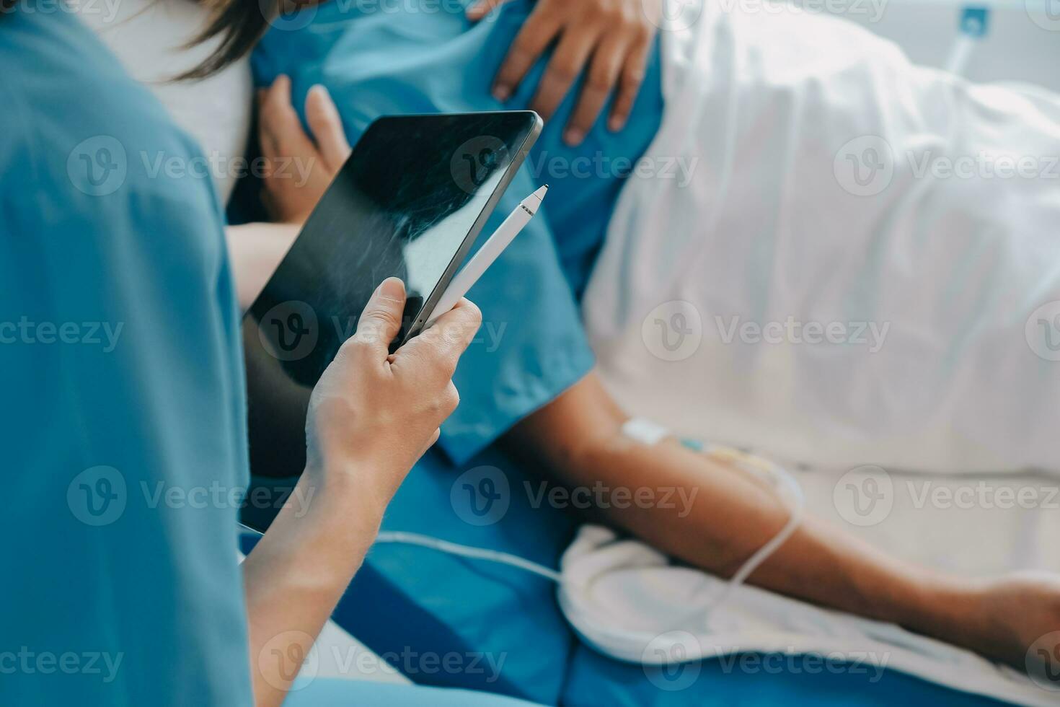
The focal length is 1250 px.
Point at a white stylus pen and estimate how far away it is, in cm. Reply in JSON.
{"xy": [487, 253], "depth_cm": 63.3}
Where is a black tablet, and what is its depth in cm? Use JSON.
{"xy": [363, 247], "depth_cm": 69.8}
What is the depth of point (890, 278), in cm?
92.8
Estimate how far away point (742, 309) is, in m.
0.962
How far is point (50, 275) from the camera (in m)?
0.529
